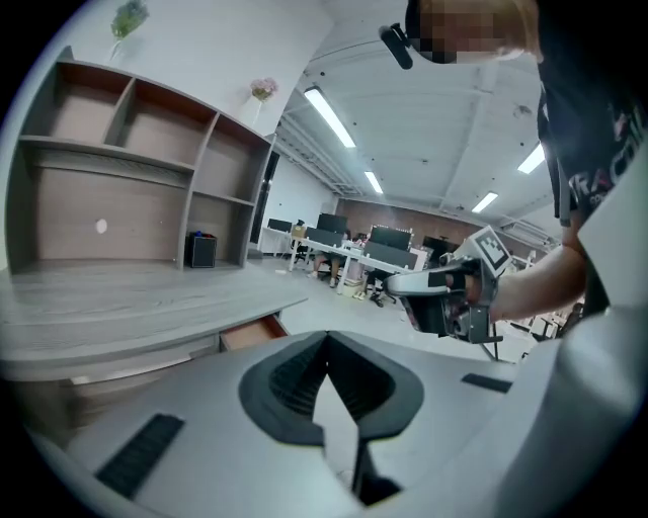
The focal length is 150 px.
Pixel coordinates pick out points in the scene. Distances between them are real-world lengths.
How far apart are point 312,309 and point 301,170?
12.171 ft

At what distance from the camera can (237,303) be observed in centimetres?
34.6

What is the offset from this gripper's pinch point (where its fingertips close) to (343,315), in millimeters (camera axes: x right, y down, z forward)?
(217, 665, 1778)

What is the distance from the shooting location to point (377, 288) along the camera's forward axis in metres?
2.758

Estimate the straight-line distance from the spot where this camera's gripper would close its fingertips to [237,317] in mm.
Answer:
281

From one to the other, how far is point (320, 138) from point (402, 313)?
3.558 metres

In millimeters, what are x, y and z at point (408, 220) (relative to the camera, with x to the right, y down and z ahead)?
(2390, -1140, 4069)

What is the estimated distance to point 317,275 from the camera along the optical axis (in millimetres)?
3106

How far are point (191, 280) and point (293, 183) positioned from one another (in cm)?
403.5

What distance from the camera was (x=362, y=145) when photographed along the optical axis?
2.469 metres

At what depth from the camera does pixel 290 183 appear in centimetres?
371.9

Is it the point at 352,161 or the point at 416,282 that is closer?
the point at 416,282

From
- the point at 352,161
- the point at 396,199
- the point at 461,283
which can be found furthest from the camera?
the point at 396,199

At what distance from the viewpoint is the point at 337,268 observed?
284.9cm

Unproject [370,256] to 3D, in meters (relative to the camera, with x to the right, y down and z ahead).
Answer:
(0.657, -0.041, 2.242)

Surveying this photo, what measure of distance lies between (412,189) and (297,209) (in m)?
3.199

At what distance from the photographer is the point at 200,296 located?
12.24 inches

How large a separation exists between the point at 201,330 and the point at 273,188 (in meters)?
3.830

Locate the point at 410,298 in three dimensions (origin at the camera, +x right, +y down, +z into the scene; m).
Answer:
(0.118, 0.056, 0.196)

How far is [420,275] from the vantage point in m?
0.172

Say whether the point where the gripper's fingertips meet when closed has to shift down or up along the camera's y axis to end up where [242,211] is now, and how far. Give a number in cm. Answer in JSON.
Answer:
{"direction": "up", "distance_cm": 25.9}

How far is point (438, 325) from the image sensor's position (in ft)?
0.609

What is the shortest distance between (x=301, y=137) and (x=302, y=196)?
1822 mm

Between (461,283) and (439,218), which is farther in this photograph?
(439,218)

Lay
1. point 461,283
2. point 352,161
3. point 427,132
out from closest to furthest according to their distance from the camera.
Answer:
point 461,283 < point 427,132 < point 352,161

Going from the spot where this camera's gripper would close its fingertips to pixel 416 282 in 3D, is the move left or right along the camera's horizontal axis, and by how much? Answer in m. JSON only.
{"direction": "right", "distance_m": 0.103}
